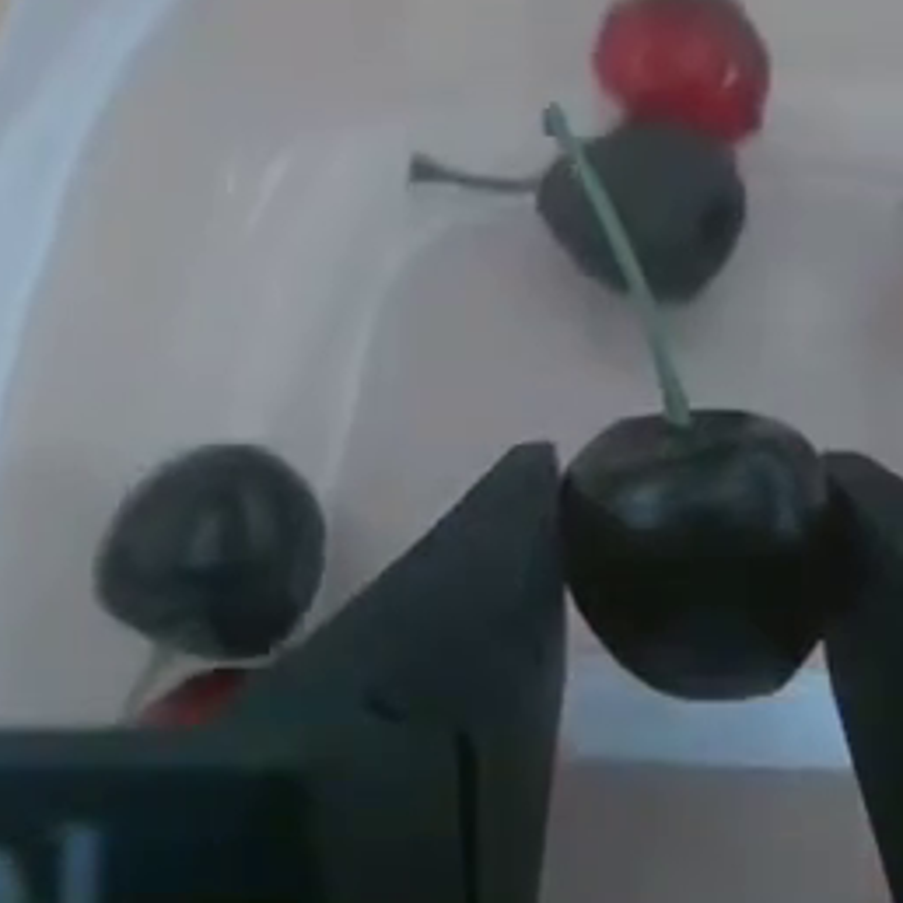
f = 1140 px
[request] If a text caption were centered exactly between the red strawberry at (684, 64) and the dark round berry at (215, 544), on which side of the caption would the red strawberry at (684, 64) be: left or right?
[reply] right
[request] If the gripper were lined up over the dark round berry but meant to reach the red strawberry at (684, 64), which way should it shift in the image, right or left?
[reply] right
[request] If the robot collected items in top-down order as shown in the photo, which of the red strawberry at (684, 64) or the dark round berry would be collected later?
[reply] the dark round berry
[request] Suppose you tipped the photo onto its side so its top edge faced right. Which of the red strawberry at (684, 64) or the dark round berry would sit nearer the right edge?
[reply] the red strawberry
